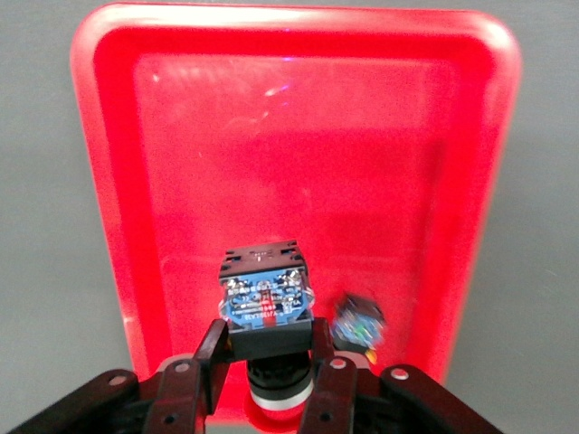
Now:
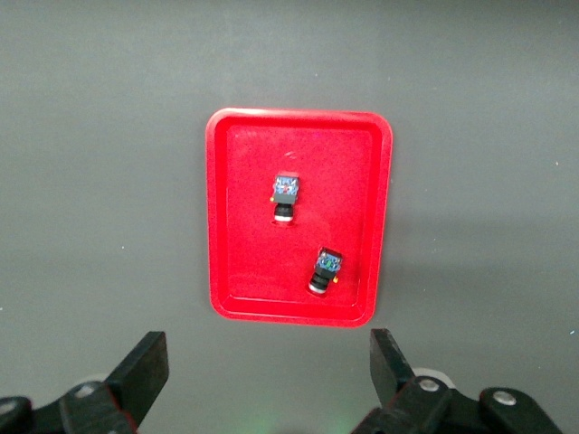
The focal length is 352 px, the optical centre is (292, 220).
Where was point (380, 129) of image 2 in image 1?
[489, 54]
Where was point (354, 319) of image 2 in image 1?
hidden
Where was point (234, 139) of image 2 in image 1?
[152, 89]
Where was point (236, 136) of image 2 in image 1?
[155, 79]
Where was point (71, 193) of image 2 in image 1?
out of view
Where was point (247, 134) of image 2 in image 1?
[179, 73]
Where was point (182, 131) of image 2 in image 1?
[27, 70]
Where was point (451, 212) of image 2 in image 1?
out of view
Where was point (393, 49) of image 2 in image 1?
out of view
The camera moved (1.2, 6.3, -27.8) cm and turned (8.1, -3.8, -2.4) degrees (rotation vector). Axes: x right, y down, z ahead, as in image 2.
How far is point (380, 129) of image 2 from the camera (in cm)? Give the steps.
Same point in image 1: (489, 54)
Lens distortion: small
With the camera's turn undone = (489, 54) rotated by (-8.1, 3.8, 2.4) degrees = (515, 115)
Disparity in x = 515 - 380 = 135 px
Pixels from centre = 515 - 292 = 223 px
Depth = (focal length · move right - pixels from centre · move ahead) / disparity = (352 · 1.2 - 223 · (-27.8)) / 135 = (422.4 - (-6199.4)) / 135 = 6621.8 / 135 = 49.1 cm
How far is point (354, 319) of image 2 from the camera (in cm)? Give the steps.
Same point in image 1: hidden, so can't triangulate
Estimated depth ≈ 56.2 cm
